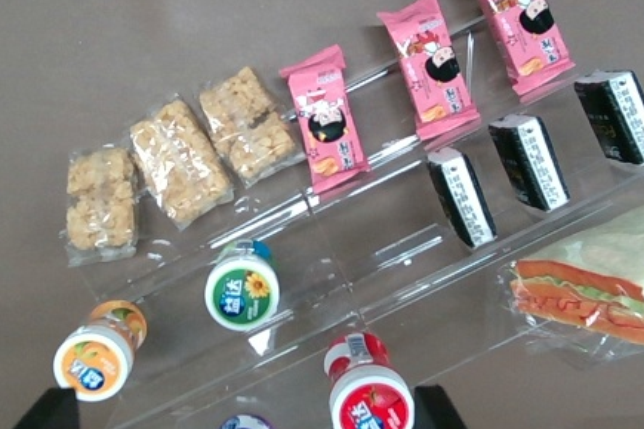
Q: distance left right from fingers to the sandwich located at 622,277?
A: 219 mm right.
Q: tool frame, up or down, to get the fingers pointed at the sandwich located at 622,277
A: Down.
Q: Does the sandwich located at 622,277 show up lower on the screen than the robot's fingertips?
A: No.
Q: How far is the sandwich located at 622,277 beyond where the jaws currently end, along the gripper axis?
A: About 201 mm.
